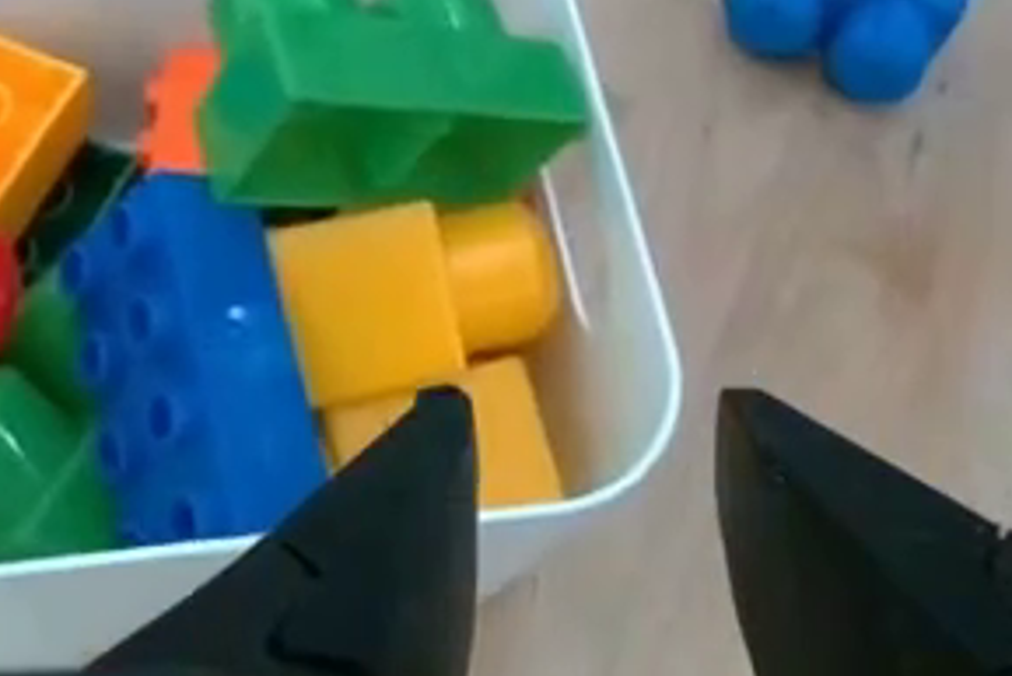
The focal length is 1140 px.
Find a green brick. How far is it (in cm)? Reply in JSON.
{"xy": [383, 99], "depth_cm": 18.0}
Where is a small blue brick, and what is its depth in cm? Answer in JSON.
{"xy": [211, 460], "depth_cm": 16.7}
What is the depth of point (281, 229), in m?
0.195
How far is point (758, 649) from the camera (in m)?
0.095
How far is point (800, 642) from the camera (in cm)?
8.4
